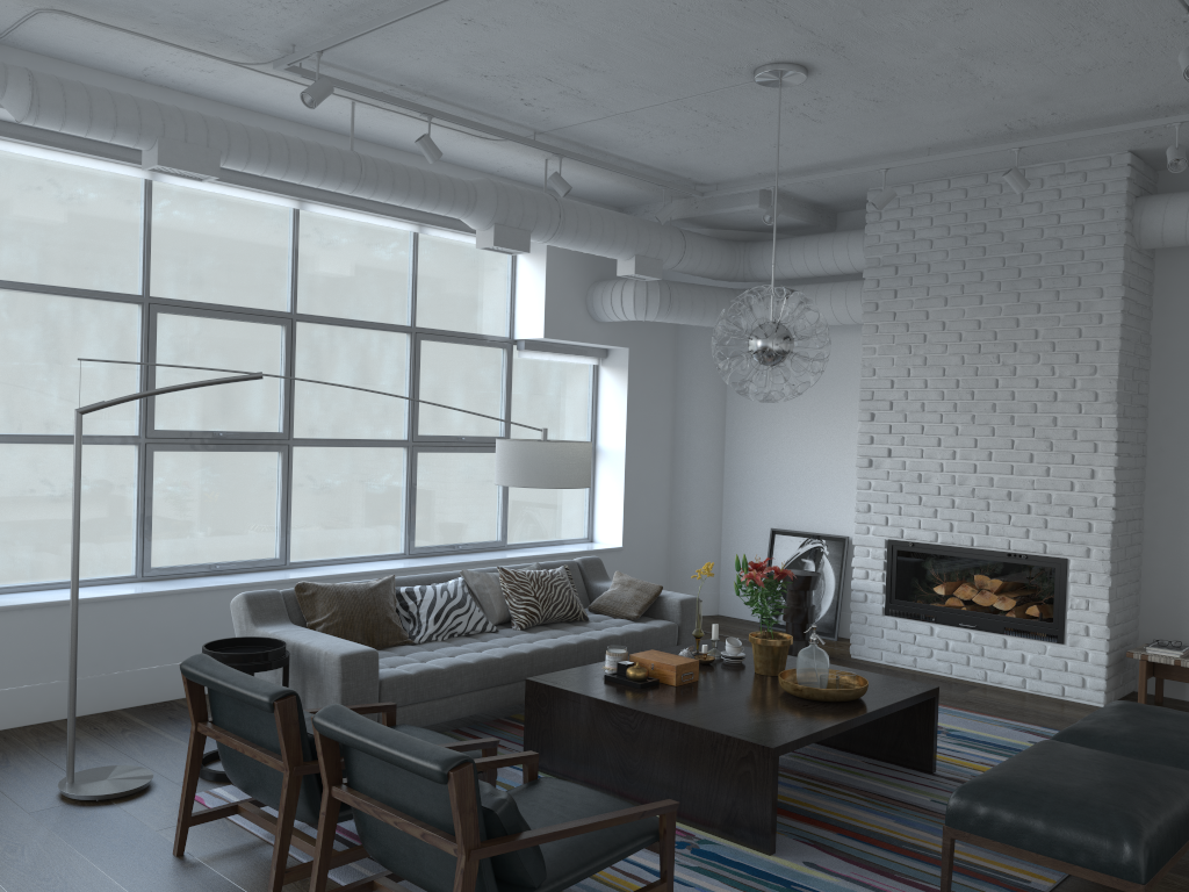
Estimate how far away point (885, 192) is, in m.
6.163
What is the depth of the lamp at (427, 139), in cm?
540.6
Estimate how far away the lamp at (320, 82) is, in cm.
454.6
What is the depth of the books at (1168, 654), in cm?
595.4
